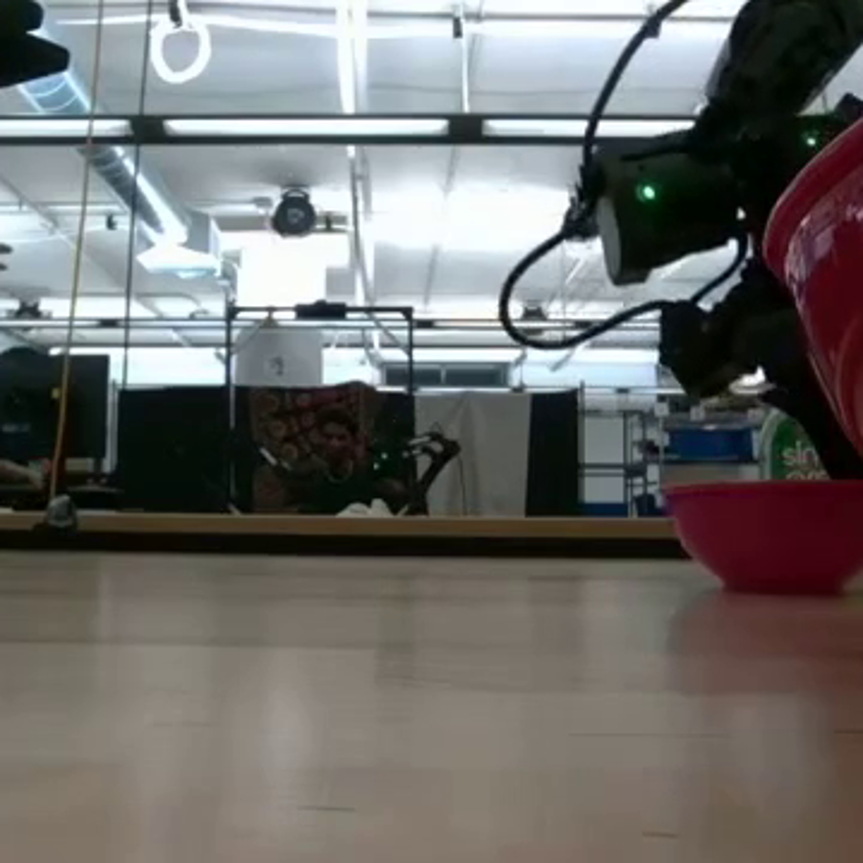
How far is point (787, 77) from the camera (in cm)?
40.2
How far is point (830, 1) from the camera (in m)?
0.402
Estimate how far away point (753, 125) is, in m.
0.440
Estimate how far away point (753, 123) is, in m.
0.438
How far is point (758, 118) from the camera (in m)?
0.433
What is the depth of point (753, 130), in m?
0.445
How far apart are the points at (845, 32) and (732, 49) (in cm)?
5.3
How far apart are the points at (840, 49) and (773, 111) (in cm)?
4.0
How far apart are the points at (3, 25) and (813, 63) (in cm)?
40.3
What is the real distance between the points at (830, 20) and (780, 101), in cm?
4.3
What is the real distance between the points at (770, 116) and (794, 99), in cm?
1.6
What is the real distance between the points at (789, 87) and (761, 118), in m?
0.030
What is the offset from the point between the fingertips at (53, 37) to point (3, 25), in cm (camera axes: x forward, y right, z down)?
-2.5, -1.4, 0.7
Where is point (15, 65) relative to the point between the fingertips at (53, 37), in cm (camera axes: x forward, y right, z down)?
1.8, -2.8, 0.6
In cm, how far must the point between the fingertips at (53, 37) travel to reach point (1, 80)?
4.5
